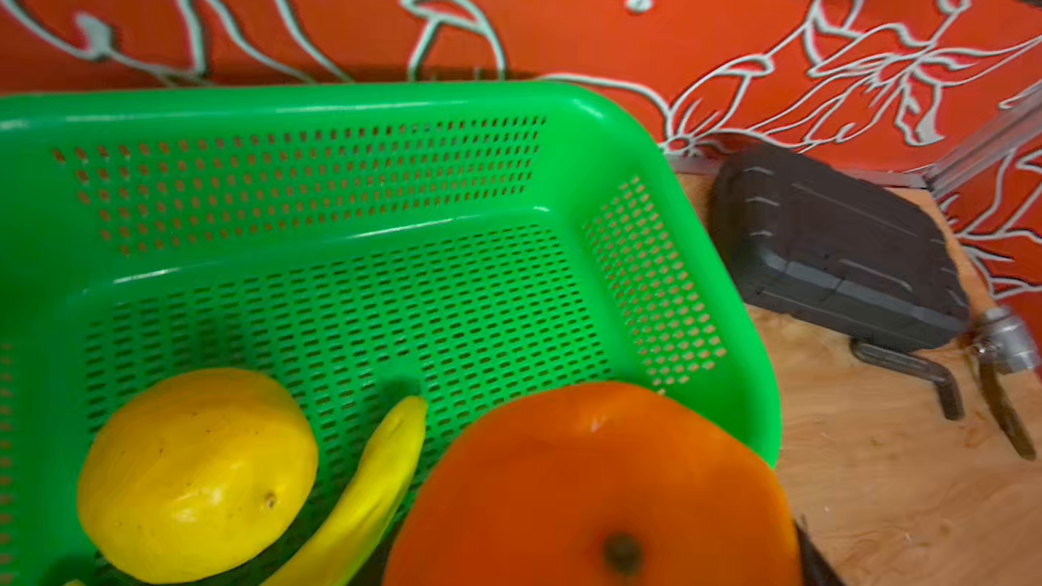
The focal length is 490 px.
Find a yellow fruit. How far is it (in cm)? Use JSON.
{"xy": [197, 475], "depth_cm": 18.4}
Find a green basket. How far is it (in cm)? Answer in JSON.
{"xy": [455, 241], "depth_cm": 35.3}
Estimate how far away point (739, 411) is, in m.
0.29
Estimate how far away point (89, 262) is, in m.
0.25
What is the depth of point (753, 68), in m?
0.45
